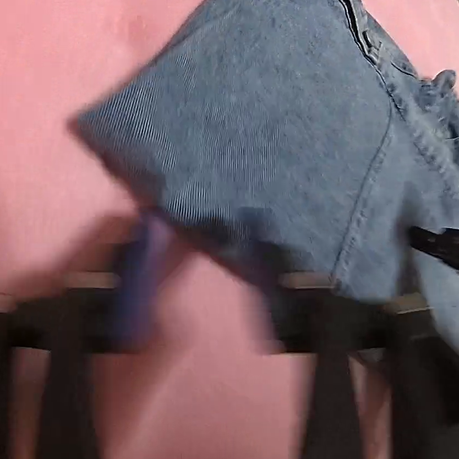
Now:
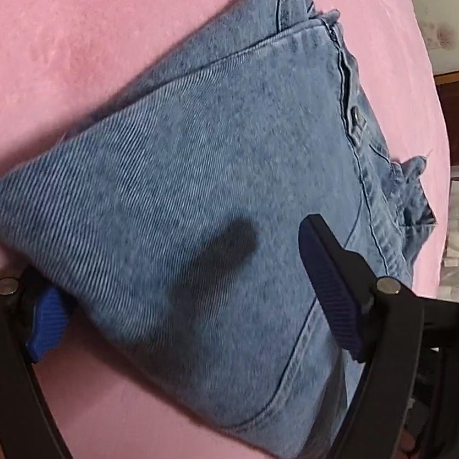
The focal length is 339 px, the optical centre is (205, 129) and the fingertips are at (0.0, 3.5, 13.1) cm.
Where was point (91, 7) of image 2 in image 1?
out of view
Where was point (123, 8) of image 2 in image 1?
out of view
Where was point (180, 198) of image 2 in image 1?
[223, 105]
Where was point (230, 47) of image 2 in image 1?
out of view
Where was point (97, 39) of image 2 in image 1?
[143, 14]
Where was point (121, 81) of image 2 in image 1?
[167, 37]
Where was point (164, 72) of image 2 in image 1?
[194, 23]
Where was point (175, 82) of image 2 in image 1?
[205, 27]
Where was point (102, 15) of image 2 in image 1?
out of view
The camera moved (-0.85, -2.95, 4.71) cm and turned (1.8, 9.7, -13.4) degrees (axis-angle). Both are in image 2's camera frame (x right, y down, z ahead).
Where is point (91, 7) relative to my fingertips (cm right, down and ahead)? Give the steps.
Same point in image 1: out of view, so can't triangulate
Estimated depth ~ 11.2 cm
Right of the camera ~ -4.1 cm
Down from the camera ~ -4.4 cm
From the fingertips = (right, down, depth) - fingertips = (-4.1, -4.4, 11.2) - (0.0, 3.5, 13.1) = (-4.1, -7.9, -1.9) cm
Between the fingers? no
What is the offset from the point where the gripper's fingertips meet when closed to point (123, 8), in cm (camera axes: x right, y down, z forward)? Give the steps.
Same point in image 1: out of view, so can't triangulate
Estimated depth ~ 12.2 cm
Right of the camera ~ -3.2 cm
Down from the camera ~ -4.7 cm
From the fingertips = (right, down, depth) - fingertips = (-3.2, -4.7, 12.2) - (0.0, 3.5, 13.1) = (-3.2, -8.2, -0.9) cm
Between the fingers? no
